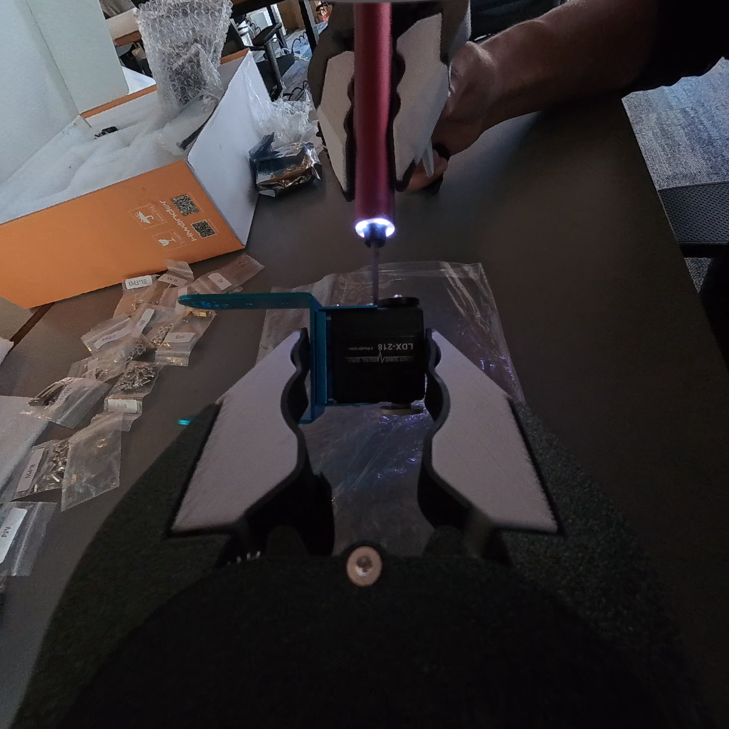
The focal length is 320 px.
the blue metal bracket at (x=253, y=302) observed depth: 143 millimetres
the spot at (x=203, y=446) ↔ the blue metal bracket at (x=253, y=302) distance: 81 millimetres
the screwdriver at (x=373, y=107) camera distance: 151 millimetres
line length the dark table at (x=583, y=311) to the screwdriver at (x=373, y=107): 163 millimetres
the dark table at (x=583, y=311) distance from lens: 191 millimetres
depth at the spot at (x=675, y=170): 1234 millimetres
